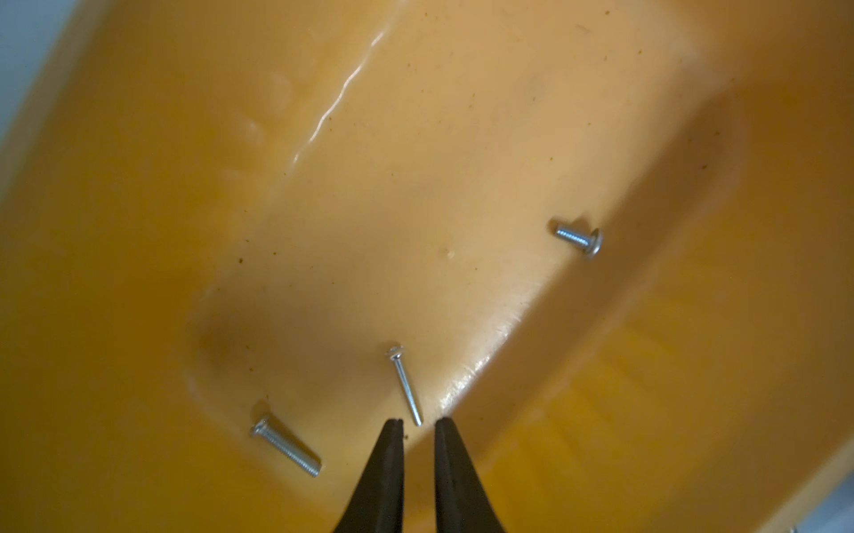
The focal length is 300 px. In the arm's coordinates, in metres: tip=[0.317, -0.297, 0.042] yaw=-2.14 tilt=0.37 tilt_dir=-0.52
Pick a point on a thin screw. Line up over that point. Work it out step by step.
Thin screw: at (404, 385)
Spot straight below the gripper: (424, 382)
Error right in the image ≈ -0.008 m
Error up in the image ≈ 0.000 m
Image right, in the arm's axes = (cos(yaw), sin(yaw)) = (cos(-2.14), sin(-2.14)) = (-0.539, -0.842)
Image up, in the arm's axes = (-sin(yaw), cos(yaw)) = (0.842, -0.539)
Move = error right · image right + error up · image up = -0.008 · (-0.539, -0.842) + 0.000 · (0.842, -0.539) = (0.004, 0.007) m
Goal = tip + move = (0.317, -0.297) + (0.004, 0.007) = (0.321, -0.290) m
Distance to move = √(0.004² + 0.007²) = 0.008 m
Lined up before the move (within 0.02 m)? 0.008 < 0.02, so yes
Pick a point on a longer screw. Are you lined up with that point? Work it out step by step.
Longer screw: at (286, 445)
Spot straight below the gripper: (424, 382)
Error right in the image ≈ -0.058 m
Error up in the image ≈ -0.024 m
Image right, in the arm's axes = (cos(yaw), sin(yaw)) = (cos(-2.14), sin(-2.14)) = (-0.539, -0.842)
Image up, in the arm's axes = (-sin(yaw), cos(yaw)) = (0.842, -0.539)
Move = error right · image right + error up · image up = -0.058 · (-0.539, -0.842) + (-0.024) · (0.842, -0.539) = (0.011, 0.062) m
Goal = tip + move = (0.317, -0.297) + (0.011, 0.062) = (0.328, -0.235) m
Distance to move = √(0.011² + 0.062²) = 0.063 m
Lined up (within 0.02 m)? 0.063 ≥ 0.02, so no
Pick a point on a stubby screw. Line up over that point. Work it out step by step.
Stubby screw: at (579, 238)
Spot straight below the gripper: (424, 382)
Error right in the image ≈ 0.061 m
Error up in the image ≈ 0.057 m
Image right, in the arm's axes = (cos(yaw), sin(yaw)) = (cos(-2.14), sin(-2.14)) = (-0.539, -0.842)
Image up, in the arm's axes = (-sin(yaw), cos(yaw)) = (0.842, -0.539)
Move = error right · image right + error up · image up = 0.061 · (-0.539, -0.842) + 0.057 · (0.842, -0.539) = (0.015, -0.082) m
Goal = tip + move = (0.317, -0.297) + (0.015, -0.082) = (0.332, -0.379) m
Distance to move = √(0.015² + (-0.082)²) = 0.083 m
Lined up before the move (within 0.02 m)? 0.083 ≥ 0.02, so no
